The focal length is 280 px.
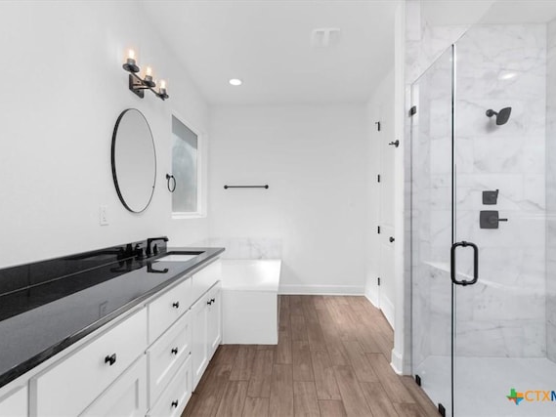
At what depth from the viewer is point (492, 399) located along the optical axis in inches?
60.6

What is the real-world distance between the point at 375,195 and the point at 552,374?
244 cm

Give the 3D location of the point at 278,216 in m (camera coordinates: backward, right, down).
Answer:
(-4.03, 0.00, 0.11)

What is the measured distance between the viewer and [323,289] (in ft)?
13.0

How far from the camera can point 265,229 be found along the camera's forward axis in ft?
13.3

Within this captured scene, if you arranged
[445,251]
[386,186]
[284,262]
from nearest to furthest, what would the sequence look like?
[445,251] < [386,186] < [284,262]

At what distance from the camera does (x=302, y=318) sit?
3124 millimetres

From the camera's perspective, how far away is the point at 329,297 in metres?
3.88

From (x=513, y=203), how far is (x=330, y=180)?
99.2 inches

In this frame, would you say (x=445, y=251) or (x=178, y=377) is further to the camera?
(x=445, y=251)

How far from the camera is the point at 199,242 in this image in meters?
3.53

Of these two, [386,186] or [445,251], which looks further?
[386,186]

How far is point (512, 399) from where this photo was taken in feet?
4.80

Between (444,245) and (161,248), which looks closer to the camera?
(444,245)

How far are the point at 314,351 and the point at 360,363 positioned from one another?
1.26 feet

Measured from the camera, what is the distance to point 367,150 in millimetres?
3930

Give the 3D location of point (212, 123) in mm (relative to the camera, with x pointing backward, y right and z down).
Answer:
(-4076, -942, -1222)

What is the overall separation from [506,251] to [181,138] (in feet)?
9.95

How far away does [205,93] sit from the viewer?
3.62m

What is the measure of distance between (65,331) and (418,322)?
2.08m

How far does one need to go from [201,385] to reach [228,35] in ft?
8.99

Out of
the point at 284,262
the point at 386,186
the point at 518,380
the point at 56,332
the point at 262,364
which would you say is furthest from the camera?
the point at 284,262

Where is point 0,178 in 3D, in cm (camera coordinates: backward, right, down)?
(-109, -107, -12)
